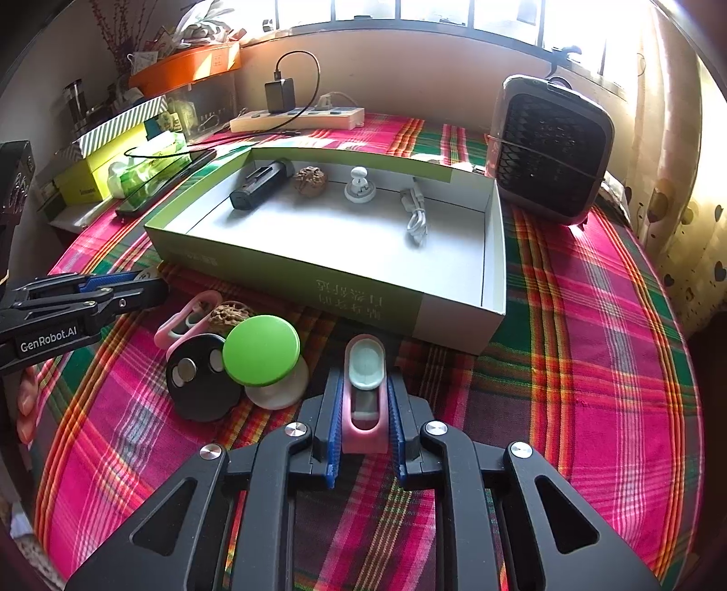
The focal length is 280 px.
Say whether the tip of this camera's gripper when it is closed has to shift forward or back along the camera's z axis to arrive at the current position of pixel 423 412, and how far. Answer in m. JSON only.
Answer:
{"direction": "back", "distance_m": 0.041}

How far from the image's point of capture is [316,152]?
22.9 cm

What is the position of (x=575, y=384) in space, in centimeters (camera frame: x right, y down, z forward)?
(12.2, 4.5, 12.1)

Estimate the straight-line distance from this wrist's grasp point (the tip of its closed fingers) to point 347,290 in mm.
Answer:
44

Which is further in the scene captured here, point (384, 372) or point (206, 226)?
point (206, 226)

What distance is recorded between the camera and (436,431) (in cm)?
7.7

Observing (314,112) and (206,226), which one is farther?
(314,112)

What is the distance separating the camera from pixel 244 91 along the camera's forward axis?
49.1 centimetres

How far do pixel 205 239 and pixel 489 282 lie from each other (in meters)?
0.167

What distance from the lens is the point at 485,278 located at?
0.166 m

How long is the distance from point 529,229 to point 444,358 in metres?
0.158

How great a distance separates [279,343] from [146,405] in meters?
0.095

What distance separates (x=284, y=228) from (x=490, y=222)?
0.507ft

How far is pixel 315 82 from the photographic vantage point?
460 millimetres

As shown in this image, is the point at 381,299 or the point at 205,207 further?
the point at 205,207

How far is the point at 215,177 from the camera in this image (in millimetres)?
213

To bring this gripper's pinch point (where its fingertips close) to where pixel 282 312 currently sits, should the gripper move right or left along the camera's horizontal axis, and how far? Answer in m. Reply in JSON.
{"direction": "left", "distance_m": 0.046}

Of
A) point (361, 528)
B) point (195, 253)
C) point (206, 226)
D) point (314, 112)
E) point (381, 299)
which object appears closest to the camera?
point (361, 528)

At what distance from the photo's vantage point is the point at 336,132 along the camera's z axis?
0.368 meters

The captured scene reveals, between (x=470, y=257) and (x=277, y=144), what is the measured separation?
317 millimetres

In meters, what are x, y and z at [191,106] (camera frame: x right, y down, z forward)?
(-0.362, -0.422, 0.398)

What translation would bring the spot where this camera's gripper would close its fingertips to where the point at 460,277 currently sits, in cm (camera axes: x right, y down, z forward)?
(6.1, -5.4, 4.0)

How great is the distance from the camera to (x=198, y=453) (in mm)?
63

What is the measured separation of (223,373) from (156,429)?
0.192ft

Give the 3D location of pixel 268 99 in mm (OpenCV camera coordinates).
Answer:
(-167, -369, 383)

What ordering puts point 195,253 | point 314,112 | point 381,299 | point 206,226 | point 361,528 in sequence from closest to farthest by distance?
point 361,528 < point 381,299 < point 195,253 < point 206,226 < point 314,112

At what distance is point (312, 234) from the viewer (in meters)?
0.197
